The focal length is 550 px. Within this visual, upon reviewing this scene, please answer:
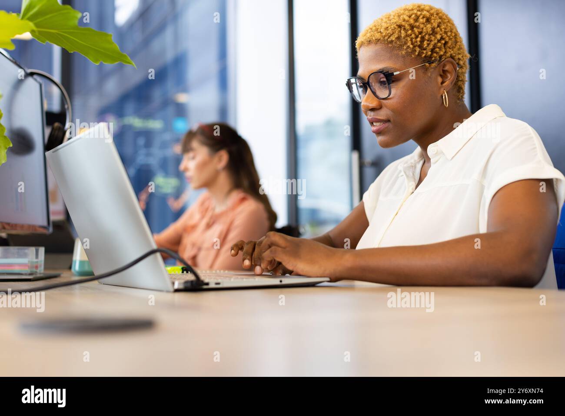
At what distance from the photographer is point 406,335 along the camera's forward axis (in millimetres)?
427

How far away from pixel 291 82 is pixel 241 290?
3.28 m

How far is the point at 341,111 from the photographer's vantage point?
377 cm

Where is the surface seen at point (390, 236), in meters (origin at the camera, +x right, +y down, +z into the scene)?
(0.25, 0.07, 1.28)

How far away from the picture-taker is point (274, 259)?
1025mm

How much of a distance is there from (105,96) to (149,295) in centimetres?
328

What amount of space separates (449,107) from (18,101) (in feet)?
3.28

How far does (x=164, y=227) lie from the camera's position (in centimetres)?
388

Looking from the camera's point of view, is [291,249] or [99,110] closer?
[291,249]

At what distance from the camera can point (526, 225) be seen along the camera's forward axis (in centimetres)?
90

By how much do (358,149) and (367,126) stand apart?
6.7 inches

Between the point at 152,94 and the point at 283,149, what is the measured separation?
1.03 meters

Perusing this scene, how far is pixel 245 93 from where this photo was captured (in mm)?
4125

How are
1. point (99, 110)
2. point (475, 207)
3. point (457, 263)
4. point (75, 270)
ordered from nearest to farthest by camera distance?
point (457, 263) → point (475, 207) → point (75, 270) → point (99, 110)

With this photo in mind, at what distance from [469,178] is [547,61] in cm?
147

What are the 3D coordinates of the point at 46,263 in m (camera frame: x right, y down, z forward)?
(-0.76, 0.18, 1.76)

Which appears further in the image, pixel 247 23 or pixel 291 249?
pixel 247 23

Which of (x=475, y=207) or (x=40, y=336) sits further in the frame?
(x=475, y=207)

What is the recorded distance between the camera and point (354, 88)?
143 cm

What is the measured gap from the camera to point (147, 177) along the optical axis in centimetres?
386

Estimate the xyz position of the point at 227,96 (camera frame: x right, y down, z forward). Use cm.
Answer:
(-42, -85, 415)

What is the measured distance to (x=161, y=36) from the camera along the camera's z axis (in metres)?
4.08

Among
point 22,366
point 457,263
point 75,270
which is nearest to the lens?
point 22,366
